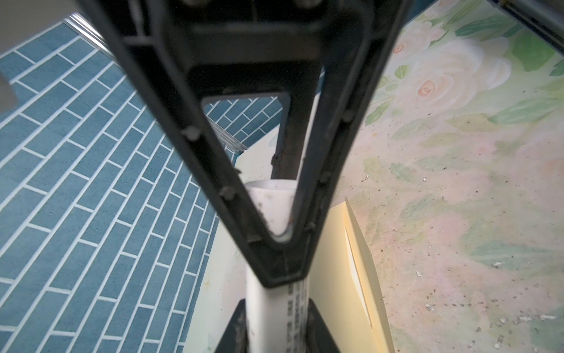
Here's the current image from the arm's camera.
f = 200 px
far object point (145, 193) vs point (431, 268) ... point (145, 193)
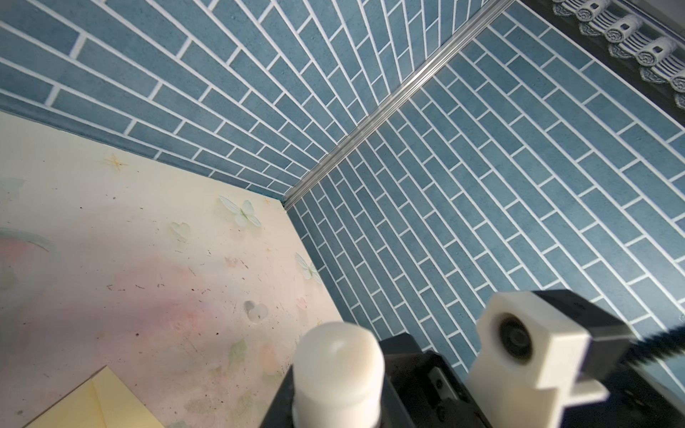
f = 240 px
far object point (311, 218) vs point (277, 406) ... point (311, 218)
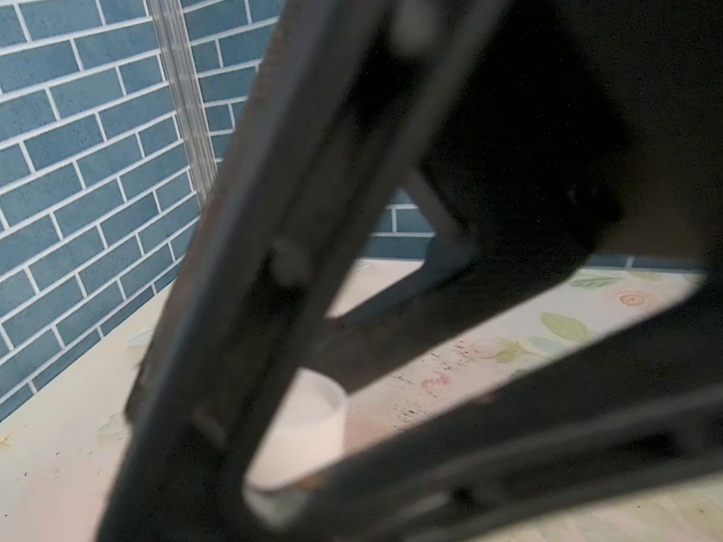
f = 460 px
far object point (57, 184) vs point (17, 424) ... point (57, 184)
